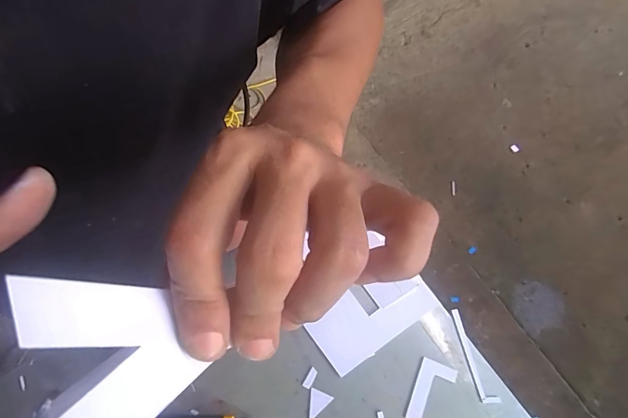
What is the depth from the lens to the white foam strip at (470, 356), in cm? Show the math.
Edges: (450, 310), (495, 403)
Physical size parallel to the image plane ≈ 14.0 cm
Size in the image = √((495 - 450)² + (403 - 310)²) = 103 px
Focal length ≈ 390 px
Distance from the camera = focal length × physical size / size in the image = 390 × 14.0 / 103 = 53.0 cm
